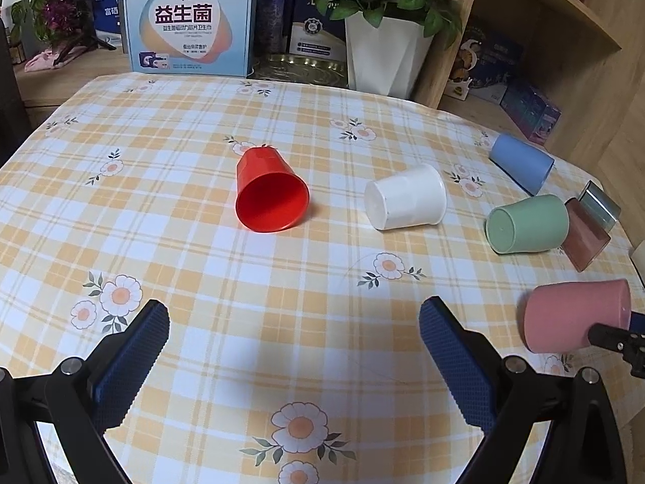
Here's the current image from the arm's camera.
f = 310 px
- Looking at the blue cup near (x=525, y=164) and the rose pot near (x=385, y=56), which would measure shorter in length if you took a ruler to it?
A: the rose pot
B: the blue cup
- B
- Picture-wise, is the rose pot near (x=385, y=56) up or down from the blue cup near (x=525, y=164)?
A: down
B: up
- B
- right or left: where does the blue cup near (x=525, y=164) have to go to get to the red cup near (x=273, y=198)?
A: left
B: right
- A
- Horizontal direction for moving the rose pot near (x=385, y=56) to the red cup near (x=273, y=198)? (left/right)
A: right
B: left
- B
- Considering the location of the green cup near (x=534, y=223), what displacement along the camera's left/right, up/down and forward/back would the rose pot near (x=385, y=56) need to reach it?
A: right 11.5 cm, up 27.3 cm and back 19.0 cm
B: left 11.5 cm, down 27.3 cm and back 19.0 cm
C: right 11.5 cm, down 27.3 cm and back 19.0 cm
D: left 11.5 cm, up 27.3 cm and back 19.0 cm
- C
